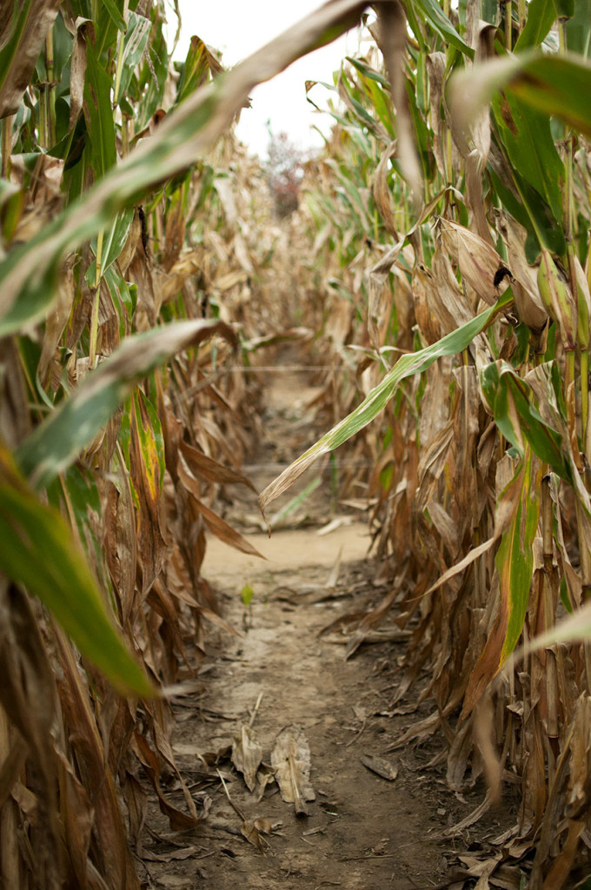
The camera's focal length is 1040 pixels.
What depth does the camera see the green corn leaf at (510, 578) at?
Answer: 151 cm
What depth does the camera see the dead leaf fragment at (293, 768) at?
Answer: 200 cm
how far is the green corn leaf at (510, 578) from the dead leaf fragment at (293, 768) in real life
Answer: 73 cm
